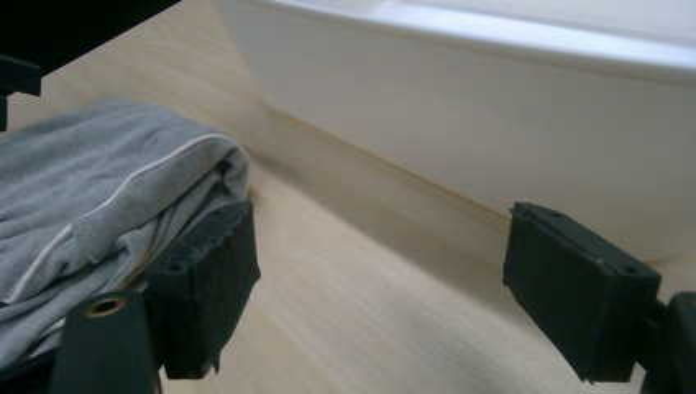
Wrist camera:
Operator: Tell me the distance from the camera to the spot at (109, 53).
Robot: Roughly 39.7cm.
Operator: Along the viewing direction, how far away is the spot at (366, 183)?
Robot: 20.1cm.
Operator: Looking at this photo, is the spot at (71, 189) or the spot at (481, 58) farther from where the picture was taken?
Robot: The more distant is the spot at (71, 189).
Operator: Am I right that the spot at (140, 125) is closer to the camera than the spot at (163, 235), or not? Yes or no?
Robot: no
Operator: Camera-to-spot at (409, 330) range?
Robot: Its depth is about 14.8cm.
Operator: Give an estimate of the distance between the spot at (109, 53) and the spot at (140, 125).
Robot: Somewhere around 23.6cm.
